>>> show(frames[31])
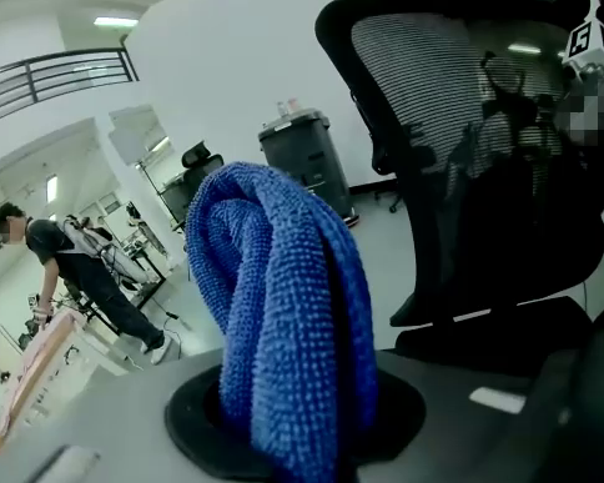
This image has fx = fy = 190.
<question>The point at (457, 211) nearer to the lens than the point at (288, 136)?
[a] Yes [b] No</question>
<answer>a</answer>
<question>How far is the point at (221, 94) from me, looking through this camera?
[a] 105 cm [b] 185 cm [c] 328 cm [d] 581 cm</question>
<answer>b</answer>
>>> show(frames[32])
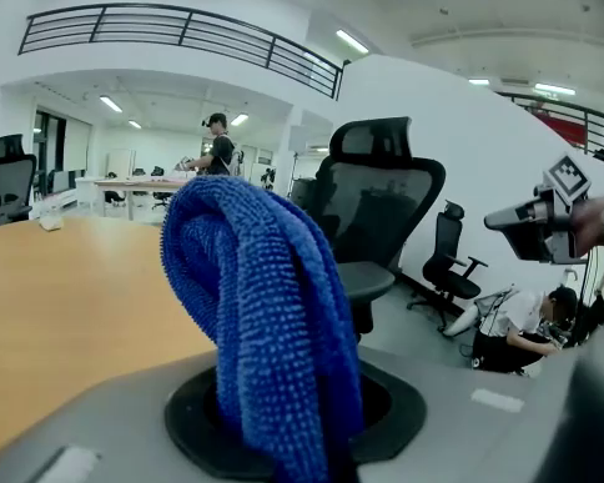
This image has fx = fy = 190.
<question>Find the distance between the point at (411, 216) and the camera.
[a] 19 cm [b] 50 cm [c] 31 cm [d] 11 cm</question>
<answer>b</answer>
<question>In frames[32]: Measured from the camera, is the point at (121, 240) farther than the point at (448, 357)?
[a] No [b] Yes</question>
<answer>a</answer>
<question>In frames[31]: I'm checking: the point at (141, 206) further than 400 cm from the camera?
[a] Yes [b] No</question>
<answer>b</answer>
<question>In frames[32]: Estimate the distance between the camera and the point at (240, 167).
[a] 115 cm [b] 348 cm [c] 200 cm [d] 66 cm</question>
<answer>c</answer>
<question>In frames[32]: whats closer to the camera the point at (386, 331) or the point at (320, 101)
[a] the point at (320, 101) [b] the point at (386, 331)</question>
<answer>b</answer>
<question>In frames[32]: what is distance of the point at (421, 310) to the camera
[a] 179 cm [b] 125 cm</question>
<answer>a</answer>
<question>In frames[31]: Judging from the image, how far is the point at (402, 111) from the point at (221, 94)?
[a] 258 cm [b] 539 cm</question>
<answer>a</answer>
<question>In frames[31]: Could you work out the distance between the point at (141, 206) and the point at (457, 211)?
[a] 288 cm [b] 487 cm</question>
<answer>a</answer>
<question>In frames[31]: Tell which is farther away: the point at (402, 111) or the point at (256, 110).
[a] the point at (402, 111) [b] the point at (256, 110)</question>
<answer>b</answer>
